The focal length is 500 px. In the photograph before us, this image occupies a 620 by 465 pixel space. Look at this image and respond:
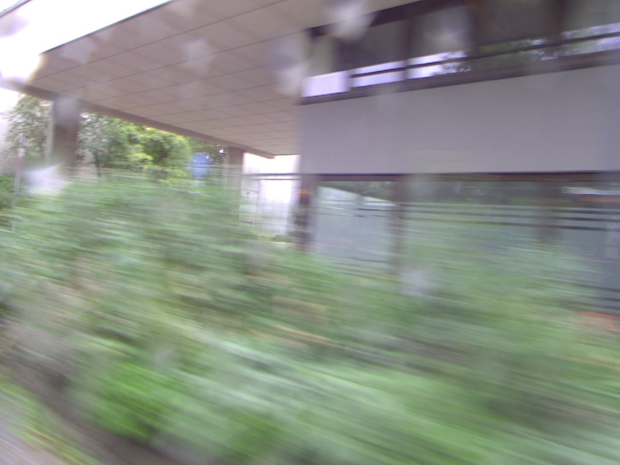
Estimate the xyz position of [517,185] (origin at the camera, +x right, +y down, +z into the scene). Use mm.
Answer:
(3677, -817, 9174)

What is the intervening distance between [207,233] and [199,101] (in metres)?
14.8

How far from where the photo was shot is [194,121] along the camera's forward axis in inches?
834

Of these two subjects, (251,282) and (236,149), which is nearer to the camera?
(251,282)

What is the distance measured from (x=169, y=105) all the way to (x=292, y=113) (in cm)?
466

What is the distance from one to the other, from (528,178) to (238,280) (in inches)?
225

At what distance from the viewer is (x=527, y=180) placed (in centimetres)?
804

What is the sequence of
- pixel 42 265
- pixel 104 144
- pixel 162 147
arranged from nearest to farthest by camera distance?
1. pixel 42 265
2. pixel 104 144
3. pixel 162 147

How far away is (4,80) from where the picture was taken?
1683 centimetres

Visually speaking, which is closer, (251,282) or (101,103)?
(251,282)

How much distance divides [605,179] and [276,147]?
19.6 meters

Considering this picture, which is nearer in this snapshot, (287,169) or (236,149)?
(236,149)

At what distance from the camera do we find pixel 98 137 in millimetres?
25867

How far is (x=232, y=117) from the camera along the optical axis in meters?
19.7

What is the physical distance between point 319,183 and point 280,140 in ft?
44.7

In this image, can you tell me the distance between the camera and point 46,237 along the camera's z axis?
3.87 m

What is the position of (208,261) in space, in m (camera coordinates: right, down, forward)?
(-0.70, 0.19, 3.39)

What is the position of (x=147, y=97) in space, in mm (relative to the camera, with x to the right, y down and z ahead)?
(-5868, -4674, 17662)

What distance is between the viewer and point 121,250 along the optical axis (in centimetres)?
345

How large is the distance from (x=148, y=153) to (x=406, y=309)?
29014 mm

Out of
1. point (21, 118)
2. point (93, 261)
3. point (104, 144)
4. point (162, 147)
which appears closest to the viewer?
point (93, 261)

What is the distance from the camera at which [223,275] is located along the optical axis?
381cm

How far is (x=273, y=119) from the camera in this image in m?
19.3
